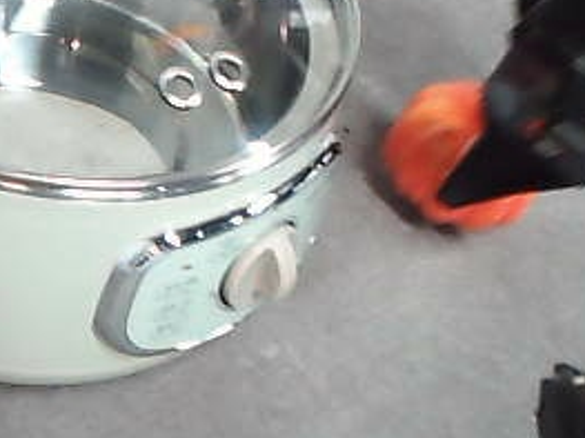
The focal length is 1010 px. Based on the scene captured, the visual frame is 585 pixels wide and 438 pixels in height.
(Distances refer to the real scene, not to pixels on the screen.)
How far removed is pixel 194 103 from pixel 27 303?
0.178m

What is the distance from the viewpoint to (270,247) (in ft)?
1.227

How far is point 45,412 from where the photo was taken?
1.366 feet

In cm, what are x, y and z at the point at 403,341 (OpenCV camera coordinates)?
(5.3, 5.9, 49.6)

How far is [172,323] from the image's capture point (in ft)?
1.241

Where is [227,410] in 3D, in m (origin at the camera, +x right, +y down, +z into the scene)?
(-0.028, 0.084, 0.442)

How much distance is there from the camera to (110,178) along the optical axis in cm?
32.4

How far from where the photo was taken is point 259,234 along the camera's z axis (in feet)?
1.206

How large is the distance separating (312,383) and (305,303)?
4.5 cm

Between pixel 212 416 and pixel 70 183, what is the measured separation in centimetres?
15.8

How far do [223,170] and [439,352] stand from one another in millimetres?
197

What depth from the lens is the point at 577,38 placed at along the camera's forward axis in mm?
444

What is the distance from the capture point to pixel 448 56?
66.1 cm

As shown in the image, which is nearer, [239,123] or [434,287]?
[239,123]

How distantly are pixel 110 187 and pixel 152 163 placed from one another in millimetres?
190

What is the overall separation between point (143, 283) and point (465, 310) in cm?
22.1

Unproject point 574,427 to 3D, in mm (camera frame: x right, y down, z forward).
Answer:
(34, 25, 127)

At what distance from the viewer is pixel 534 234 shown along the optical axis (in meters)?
0.573

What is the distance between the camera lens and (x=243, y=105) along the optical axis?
0.480 metres
